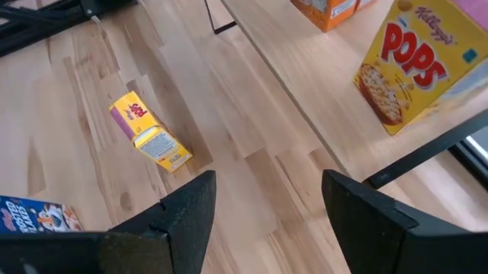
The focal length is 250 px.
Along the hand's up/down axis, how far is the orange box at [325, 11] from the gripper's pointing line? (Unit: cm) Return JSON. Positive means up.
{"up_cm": 9}
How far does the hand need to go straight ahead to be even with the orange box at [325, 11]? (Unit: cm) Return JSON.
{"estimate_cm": 20}
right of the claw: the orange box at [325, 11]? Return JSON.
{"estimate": true}
